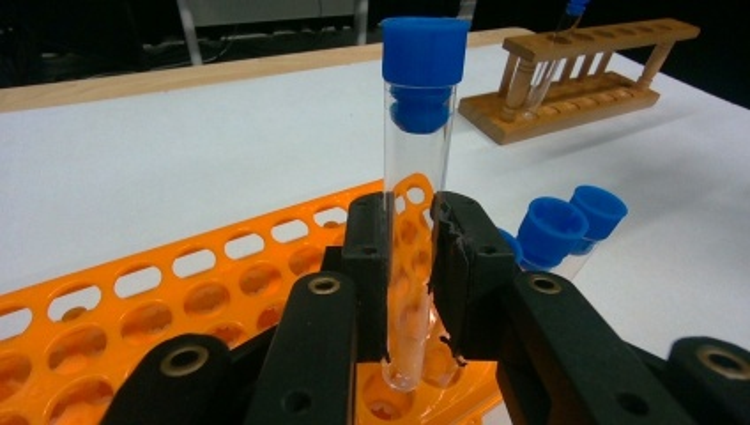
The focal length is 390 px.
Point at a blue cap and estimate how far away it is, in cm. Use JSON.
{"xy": [552, 227], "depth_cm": 10.8}
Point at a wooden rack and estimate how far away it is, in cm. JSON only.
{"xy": [589, 96], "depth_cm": 41.5}
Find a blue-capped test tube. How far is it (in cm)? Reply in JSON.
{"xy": [423, 39], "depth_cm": 5.8}
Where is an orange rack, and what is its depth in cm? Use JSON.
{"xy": [207, 284], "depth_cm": 16.2}
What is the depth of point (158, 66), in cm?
174.8
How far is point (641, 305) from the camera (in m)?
0.234
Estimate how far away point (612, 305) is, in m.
0.232
